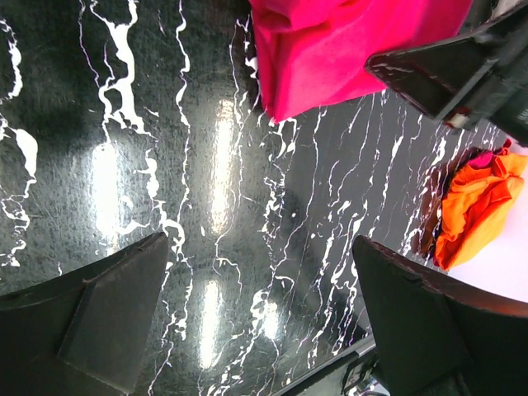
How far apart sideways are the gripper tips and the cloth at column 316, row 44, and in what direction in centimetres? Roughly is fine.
3 right
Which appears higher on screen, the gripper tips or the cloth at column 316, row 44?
the cloth at column 316, row 44
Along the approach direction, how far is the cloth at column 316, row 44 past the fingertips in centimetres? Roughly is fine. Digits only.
13
